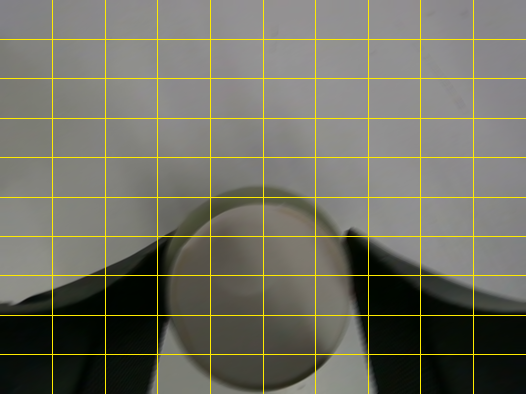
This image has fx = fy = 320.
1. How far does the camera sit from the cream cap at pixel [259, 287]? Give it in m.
0.097 meters
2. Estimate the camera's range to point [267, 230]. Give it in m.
0.100 meters
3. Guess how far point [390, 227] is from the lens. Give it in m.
0.238 meters
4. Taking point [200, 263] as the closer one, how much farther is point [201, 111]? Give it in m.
0.151 meters
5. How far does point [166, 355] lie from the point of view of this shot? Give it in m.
0.221 meters
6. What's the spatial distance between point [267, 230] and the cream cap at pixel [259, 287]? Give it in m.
0.018 meters
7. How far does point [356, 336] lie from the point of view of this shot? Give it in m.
0.227 meters
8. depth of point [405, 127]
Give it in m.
0.248 meters
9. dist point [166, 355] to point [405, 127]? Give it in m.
0.244 meters
